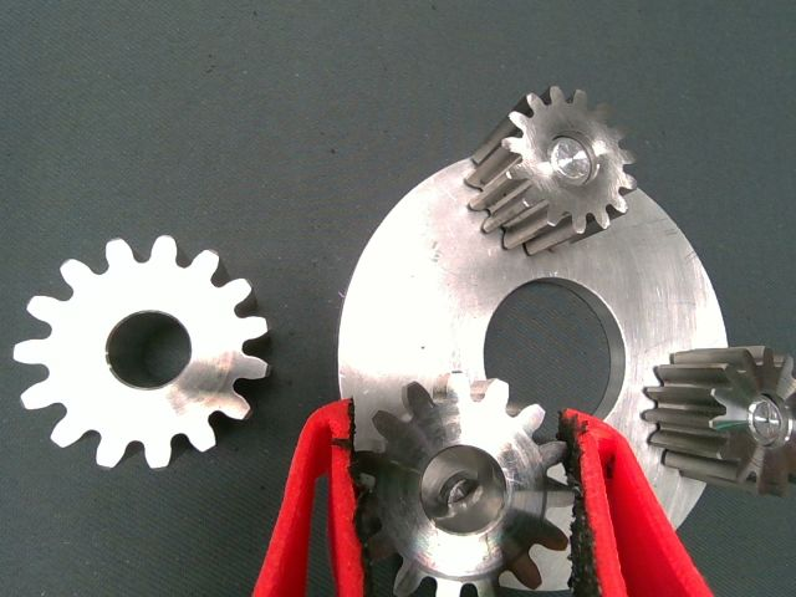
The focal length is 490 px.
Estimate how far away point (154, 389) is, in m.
0.11
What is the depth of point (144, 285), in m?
0.11
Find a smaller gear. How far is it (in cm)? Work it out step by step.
Position in the image: (554, 183)
Opposite edges: (479, 209), (620, 132)
Size in the image = sqrt((620 - 479)^2 + (209 - 132)^2) = 161 px
True size ≈ 4.5 cm
Distance from the camera = focal length * true size / size in the image = 490 * 4.5 / 161 = 13.7 cm
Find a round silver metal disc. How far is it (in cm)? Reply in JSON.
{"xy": [432, 279], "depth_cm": 14.6}
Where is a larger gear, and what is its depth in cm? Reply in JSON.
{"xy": [137, 291], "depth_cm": 10.6}
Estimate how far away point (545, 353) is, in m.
0.16
